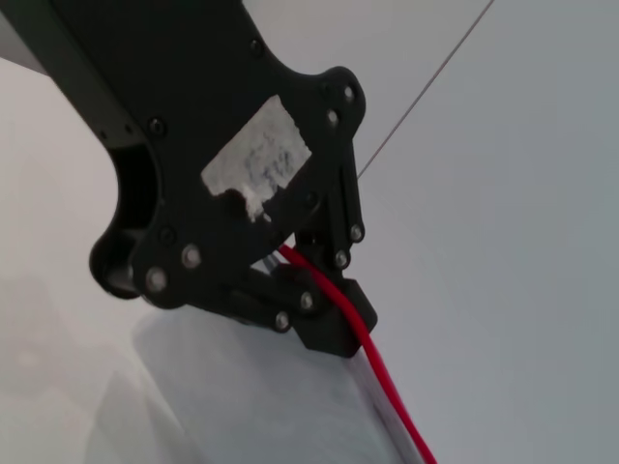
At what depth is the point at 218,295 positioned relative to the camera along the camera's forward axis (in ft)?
0.43

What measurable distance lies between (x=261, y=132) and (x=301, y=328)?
0.05m

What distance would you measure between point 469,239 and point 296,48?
332 millimetres

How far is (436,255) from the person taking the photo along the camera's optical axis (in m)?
0.44

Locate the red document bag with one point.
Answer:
(222,387)

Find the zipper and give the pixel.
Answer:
(387,387)

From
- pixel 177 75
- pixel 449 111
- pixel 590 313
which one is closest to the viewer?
pixel 177 75

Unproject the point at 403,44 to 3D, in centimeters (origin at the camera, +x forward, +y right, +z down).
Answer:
(51.5, 7.7, -16.5)

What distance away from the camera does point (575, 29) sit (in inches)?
15.44

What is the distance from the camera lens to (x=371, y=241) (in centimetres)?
49.2

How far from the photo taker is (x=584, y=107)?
375 millimetres

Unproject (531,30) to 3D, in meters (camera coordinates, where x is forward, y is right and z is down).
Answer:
(0.418, 0.152, -0.144)

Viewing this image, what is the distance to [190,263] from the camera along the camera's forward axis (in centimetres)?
12.4

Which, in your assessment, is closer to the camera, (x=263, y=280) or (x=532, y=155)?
(x=263, y=280)

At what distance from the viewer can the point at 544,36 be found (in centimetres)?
40.9

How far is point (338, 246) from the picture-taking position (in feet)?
0.51

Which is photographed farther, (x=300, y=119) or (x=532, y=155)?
(x=532, y=155)

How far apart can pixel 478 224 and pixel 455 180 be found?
0.140 ft

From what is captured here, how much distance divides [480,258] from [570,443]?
0.13m
